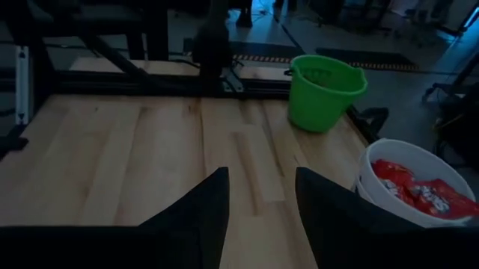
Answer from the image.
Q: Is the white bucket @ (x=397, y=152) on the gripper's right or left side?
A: Right
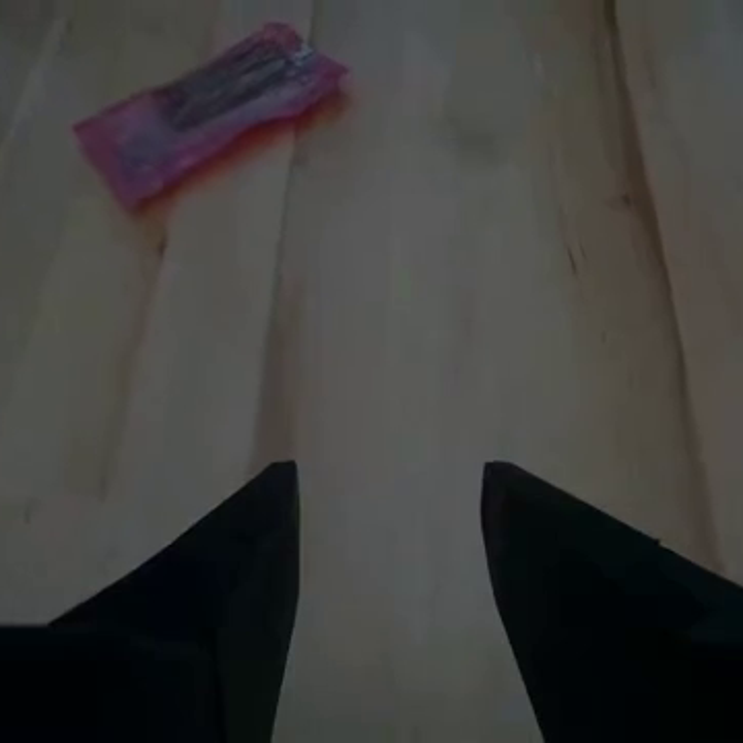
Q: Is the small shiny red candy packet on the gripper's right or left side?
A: Left
